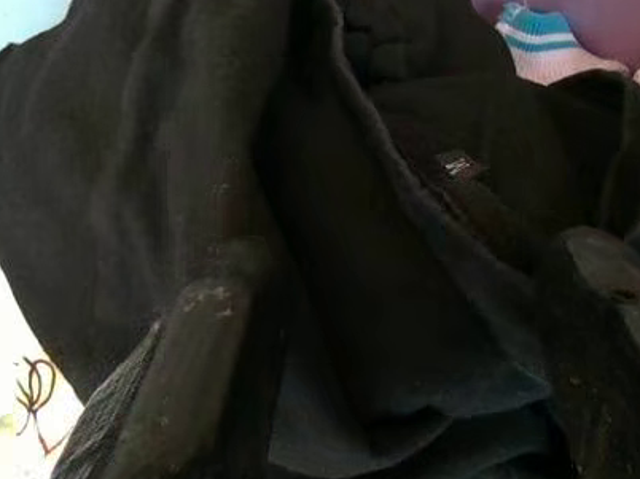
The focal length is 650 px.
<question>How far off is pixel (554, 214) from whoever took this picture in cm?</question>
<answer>14.8</answer>
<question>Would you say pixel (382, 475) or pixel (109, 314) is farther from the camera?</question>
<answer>pixel (109, 314)</answer>
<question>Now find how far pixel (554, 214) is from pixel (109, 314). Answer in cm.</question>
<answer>10.9</answer>
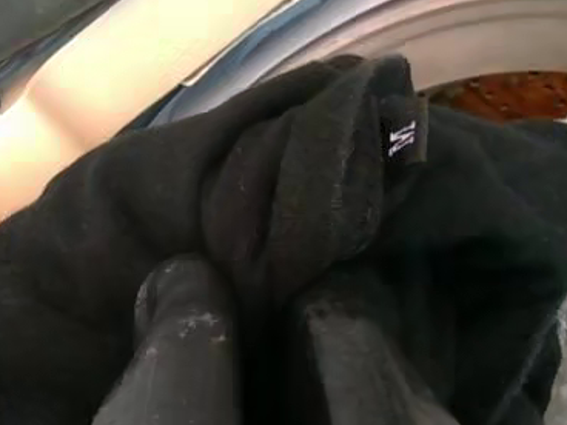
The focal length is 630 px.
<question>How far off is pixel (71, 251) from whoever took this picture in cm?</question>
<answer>10.3</answer>
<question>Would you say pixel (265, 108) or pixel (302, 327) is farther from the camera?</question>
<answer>pixel (265, 108)</answer>
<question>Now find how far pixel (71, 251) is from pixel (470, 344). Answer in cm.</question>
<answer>6.6</answer>
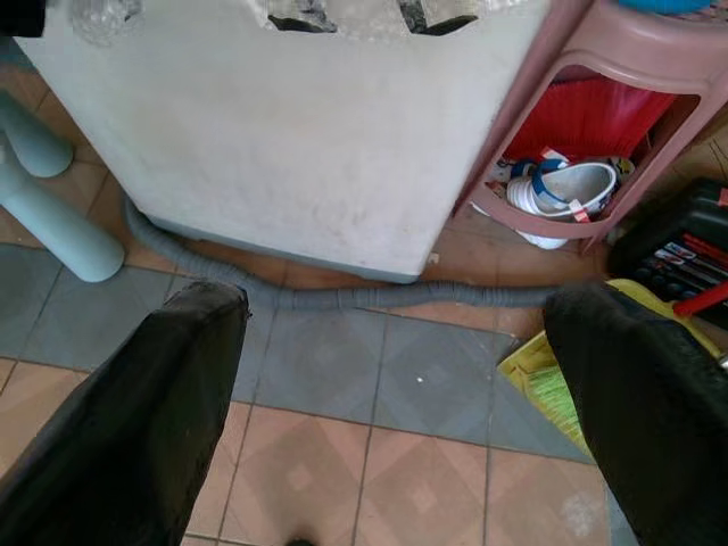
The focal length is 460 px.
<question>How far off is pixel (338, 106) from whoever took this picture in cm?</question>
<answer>46.9</answer>
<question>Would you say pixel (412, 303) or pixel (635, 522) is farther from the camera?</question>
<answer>pixel (412, 303)</answer>
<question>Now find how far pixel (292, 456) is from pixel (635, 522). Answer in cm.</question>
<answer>81.1</answer>
